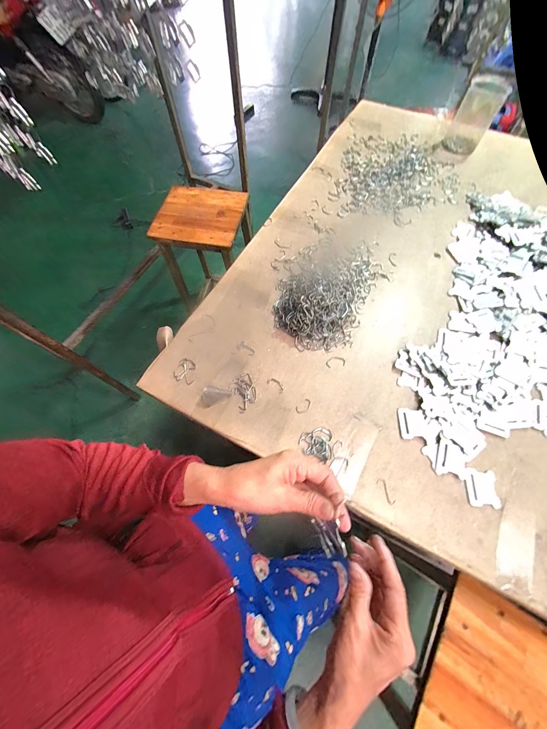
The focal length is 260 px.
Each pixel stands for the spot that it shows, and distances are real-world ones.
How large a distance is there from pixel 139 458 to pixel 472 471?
484 mm

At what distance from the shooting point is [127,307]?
5.036 feet

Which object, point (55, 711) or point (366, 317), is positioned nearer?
point (55, 711)

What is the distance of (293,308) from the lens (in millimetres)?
505

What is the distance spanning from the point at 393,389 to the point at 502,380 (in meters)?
0.189

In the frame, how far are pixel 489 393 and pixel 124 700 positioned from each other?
57.6 cm

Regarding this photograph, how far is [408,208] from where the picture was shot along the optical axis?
683mm

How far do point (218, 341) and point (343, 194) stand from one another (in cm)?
55.0

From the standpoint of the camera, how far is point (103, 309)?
109.3 cm

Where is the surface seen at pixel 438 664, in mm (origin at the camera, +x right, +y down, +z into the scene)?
(277, 505, 437)

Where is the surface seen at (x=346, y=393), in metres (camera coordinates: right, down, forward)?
(0.131, 0.052, 0.469)

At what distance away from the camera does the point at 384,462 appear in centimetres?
41.9

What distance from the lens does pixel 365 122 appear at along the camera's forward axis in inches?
33.31

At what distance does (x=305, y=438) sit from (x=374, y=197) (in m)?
0.664

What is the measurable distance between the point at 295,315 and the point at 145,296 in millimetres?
1369

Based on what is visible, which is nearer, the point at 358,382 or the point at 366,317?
the point at 358,382

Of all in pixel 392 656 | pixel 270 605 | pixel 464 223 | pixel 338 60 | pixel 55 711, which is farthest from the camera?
pixel 338 60

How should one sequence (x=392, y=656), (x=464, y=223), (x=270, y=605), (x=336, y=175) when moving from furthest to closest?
(x=336, y=175)
(x=464, y=223)
(x=270, y=605)
(x=392, y=656)

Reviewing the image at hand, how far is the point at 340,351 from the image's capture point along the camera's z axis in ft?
1.655

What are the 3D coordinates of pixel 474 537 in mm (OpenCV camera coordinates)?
(290, 250, 375)

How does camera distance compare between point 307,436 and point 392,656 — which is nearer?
point 392,656

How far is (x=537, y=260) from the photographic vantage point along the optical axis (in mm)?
550

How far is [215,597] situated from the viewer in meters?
0.343
